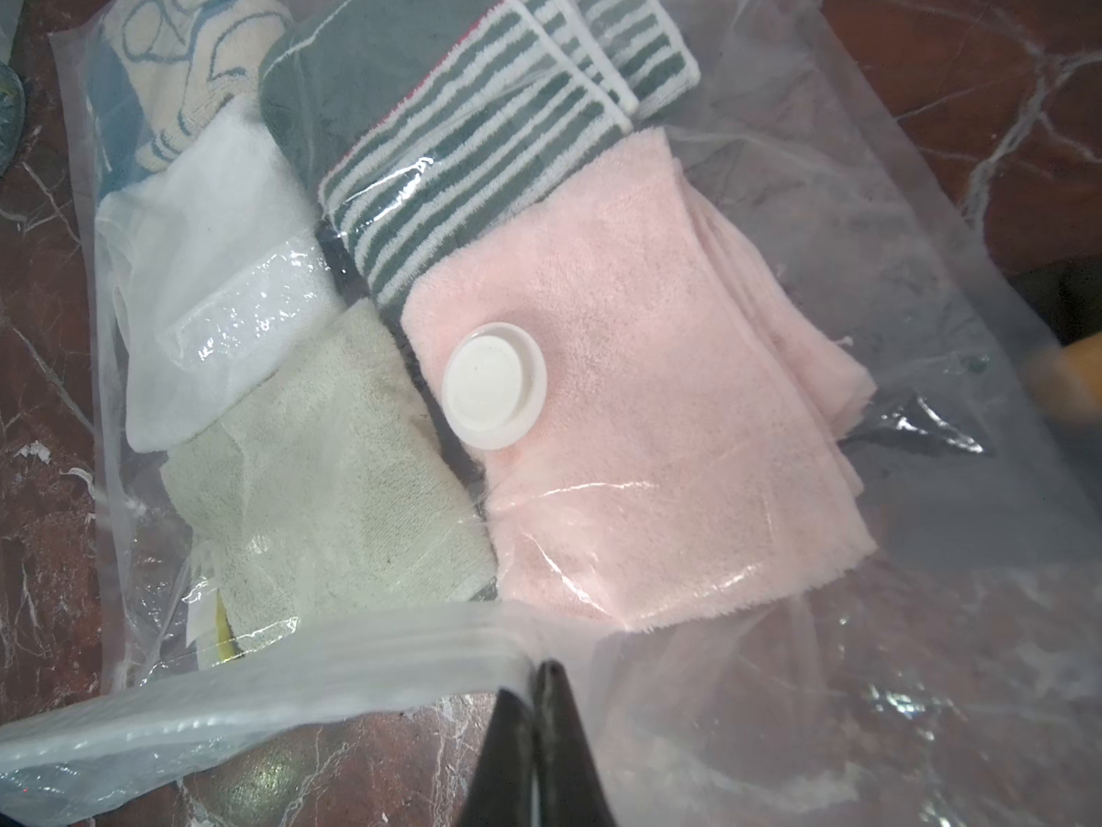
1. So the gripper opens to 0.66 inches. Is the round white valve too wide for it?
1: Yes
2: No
1
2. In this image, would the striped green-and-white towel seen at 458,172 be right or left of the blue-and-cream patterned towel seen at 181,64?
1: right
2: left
1
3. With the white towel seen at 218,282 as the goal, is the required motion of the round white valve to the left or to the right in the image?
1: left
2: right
1
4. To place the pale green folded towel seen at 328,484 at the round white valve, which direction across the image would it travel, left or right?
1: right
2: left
1
